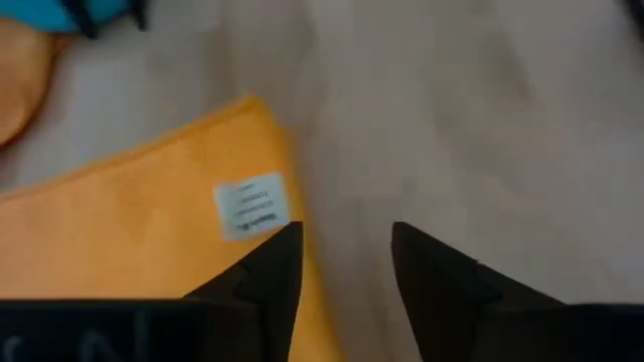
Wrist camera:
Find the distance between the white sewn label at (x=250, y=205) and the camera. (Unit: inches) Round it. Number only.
5

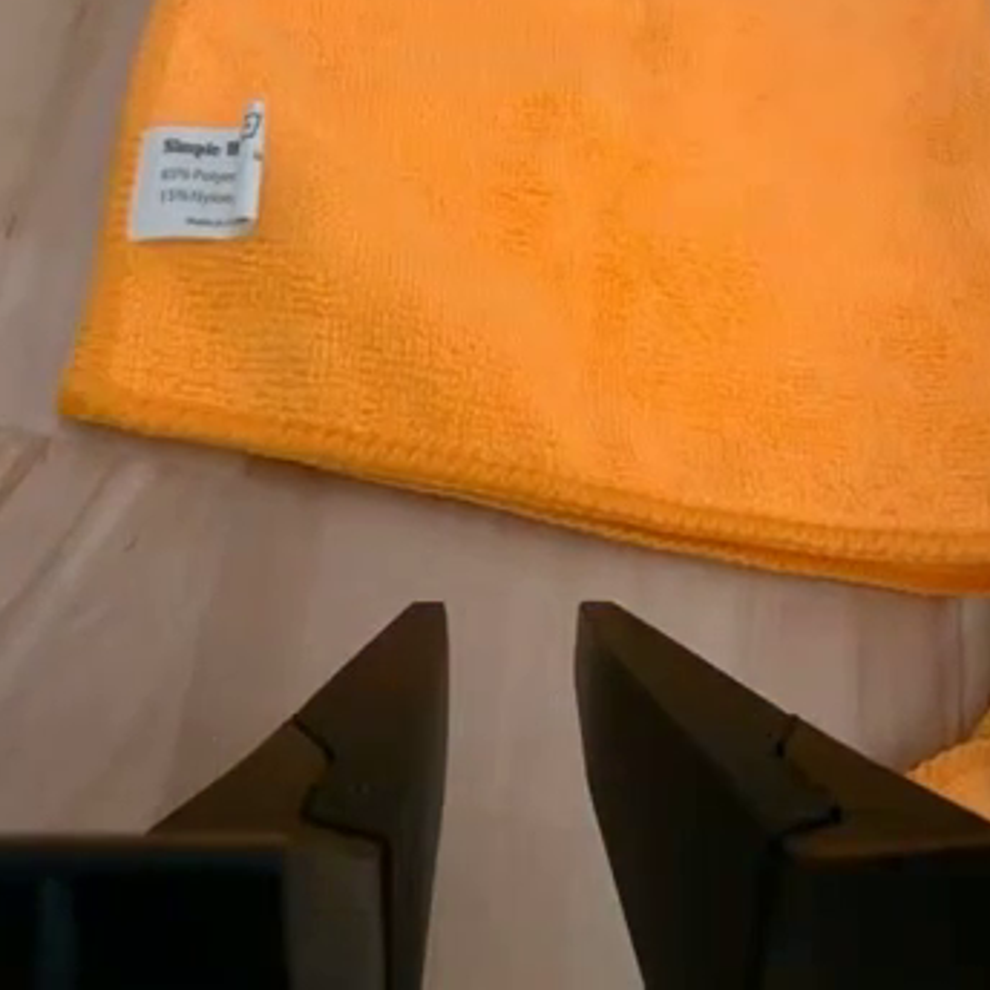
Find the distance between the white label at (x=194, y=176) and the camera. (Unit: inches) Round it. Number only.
6

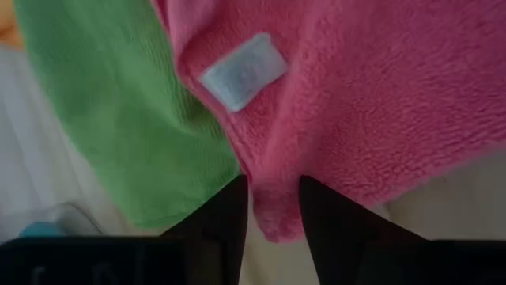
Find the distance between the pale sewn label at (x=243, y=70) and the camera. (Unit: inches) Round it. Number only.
4

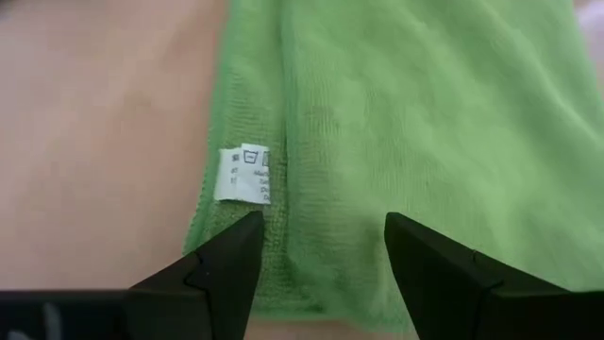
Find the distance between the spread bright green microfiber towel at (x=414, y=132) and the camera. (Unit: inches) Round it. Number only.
5

